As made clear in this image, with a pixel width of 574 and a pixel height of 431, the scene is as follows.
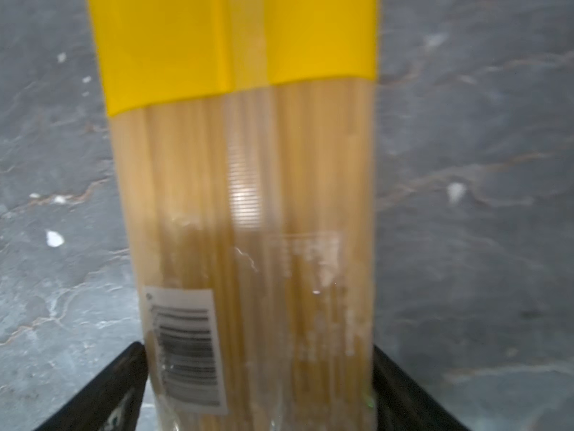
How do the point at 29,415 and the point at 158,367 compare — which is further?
the point at 29,415

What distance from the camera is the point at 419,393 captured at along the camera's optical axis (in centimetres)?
7.3

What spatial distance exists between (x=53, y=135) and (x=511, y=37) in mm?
161

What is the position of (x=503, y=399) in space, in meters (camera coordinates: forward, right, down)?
(0.106, 0.081, 0.066)

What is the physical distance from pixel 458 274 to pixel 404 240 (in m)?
0.022

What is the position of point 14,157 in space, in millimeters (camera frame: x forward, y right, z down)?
(85, -113, -23)

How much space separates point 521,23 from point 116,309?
0.171m

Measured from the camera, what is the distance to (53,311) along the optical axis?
9.8 centimetres

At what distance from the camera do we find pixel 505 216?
9.3cm

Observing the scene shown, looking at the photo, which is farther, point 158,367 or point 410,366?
point 410,366

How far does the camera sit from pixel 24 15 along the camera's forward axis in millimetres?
76

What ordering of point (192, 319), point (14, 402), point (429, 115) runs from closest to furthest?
point (192, 319)
point (429, 115)
point (14, 402)

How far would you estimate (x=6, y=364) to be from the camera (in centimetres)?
10.3

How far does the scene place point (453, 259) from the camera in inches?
3.75

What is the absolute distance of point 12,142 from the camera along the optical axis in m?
0.084

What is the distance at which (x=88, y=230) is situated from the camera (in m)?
0.091

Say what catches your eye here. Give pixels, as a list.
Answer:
- yellow bag [233, 48]
